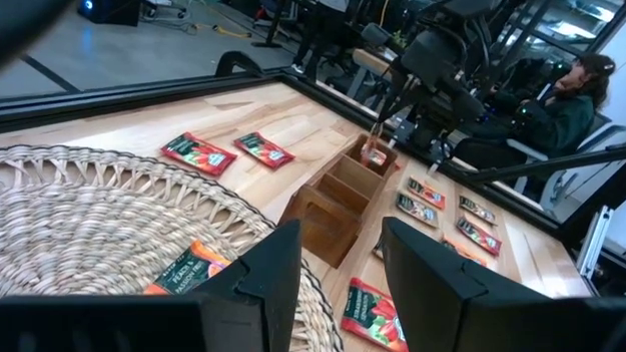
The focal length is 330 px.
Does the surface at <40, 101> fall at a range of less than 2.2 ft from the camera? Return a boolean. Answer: true
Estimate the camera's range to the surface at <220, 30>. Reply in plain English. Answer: The depth is 13.9 ft.
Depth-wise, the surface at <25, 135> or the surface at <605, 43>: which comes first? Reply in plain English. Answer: The surface at <25, 135>, by the look of it.
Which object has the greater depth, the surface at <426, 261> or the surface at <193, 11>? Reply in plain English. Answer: That's the surface at <193, 11>.
